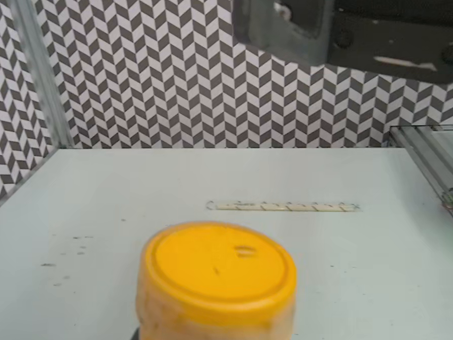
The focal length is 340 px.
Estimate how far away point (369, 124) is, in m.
0.647
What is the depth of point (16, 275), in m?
0.443
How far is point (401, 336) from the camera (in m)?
0.324
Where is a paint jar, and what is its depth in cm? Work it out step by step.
Pixel: (217, 276)
Opposite edges: (140, 322), (292, 322)
Size in pixels = 292 - 140 = 152 px
True size ≈ 3.0 cm
Depth = focal length × true size / size in pixels = 340 × 3.0 / 152 = 6.7 cm
